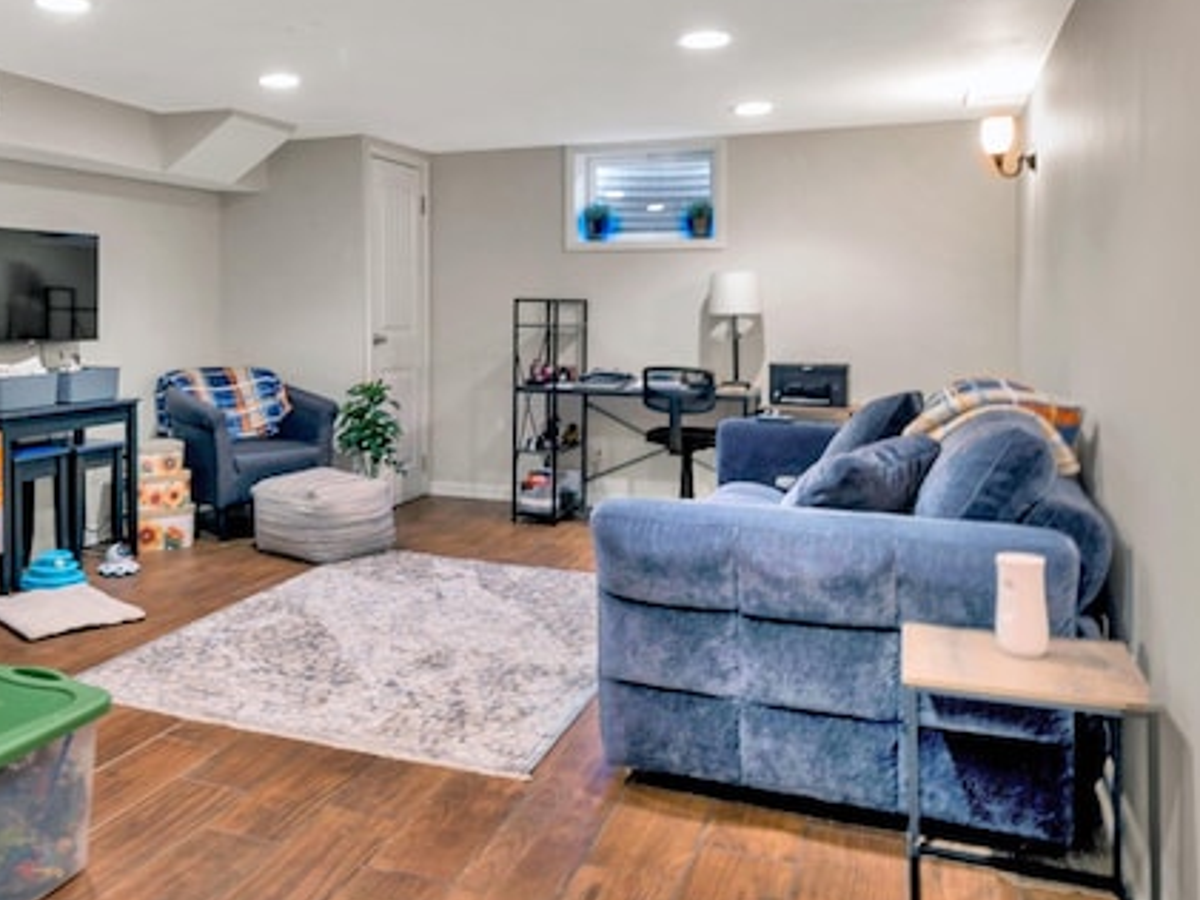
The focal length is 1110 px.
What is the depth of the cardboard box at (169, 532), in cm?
552.3
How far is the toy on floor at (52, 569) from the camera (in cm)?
469.9
